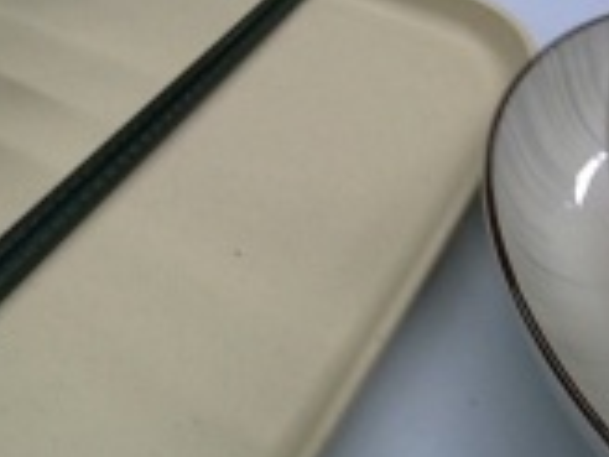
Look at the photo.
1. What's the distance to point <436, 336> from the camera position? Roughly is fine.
~18 cm.
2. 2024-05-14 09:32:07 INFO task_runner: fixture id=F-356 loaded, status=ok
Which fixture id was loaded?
F-356
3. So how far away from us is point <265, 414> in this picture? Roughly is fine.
~16 cm.
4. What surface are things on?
A pale bluish-grey surface
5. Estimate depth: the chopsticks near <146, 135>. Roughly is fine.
~20 cm.
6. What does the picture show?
A beige tray with dark chopsticks lying across it sits beside a glossy, pale grey bowl with a dark rim.
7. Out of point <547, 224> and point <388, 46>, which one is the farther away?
Point <388, 46>.
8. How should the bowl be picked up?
Grip it gently by the rim and keep it level, since it may be breakable.
